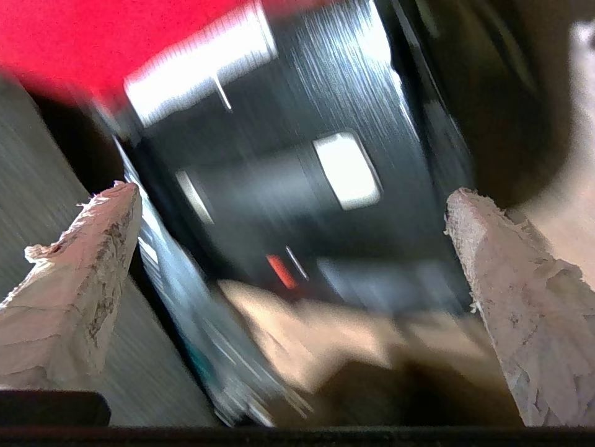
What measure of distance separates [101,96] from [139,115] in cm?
4.0

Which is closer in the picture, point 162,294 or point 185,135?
point 185,135

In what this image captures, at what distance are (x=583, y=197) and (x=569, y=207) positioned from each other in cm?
1.3

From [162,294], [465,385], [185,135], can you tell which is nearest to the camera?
[185,135]

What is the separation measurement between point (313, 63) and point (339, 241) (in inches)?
5.11

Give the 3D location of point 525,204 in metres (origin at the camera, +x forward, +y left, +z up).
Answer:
(0.363, -0.195, 0.016)

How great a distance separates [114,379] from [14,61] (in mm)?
587

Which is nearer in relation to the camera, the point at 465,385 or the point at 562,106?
the point at 562,106

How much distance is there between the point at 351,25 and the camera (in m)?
0.216

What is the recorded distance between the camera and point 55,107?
24.46 inches

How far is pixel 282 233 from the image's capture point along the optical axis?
1.115ft

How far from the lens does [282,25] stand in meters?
0.239

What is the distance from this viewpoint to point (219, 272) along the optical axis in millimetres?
426

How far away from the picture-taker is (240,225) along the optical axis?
0.364 m

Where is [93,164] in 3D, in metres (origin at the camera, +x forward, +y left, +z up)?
(0.663, 0.354, 0.101)

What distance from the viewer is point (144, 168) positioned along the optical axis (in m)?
0.400

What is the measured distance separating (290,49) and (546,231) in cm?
28.0

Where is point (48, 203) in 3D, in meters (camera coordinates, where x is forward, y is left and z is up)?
(0.602, 0.397, 0.032)

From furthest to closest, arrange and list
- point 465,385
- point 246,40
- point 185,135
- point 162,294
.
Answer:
1. point 162,294
2. point 465,385
3. point 185,135
4. point 246,40

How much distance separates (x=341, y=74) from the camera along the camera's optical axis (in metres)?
0.234

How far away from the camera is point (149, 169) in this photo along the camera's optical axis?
397 mm

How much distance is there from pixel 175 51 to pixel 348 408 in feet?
1.834

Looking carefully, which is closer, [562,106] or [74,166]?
[562,106]
